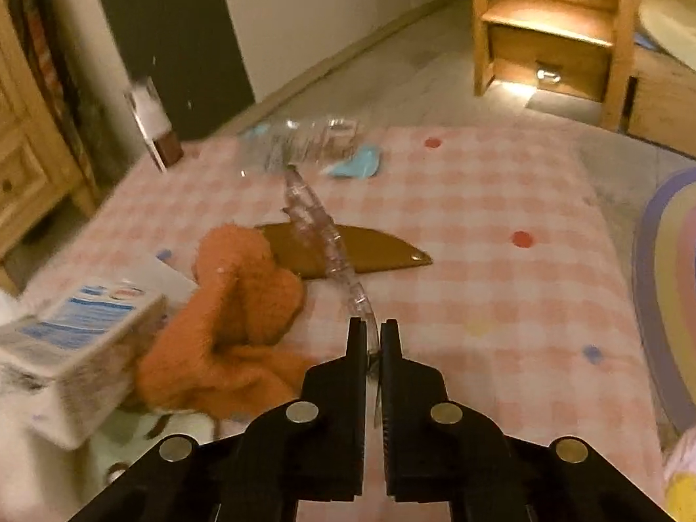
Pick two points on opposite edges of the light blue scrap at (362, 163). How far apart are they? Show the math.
Actual size ≈ 4.0 cm
Opposite edges: (339, 178), (380, 152)
Size in the image = √((380 − 339)² + (178 − 152)²) = 49 px
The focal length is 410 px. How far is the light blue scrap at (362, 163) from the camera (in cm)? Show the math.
Distance from the camera = focal length × actual size / size in the image = 410 × 4.0 / 49 = 33.5 cm
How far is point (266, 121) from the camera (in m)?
1.316
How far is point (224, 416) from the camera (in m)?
0.185
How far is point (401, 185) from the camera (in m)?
0.307
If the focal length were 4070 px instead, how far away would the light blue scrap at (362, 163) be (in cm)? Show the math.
Distance from the camera = focal length × actual size / size in the image = 4070 × 4.0 / 49 = 332.2 cm
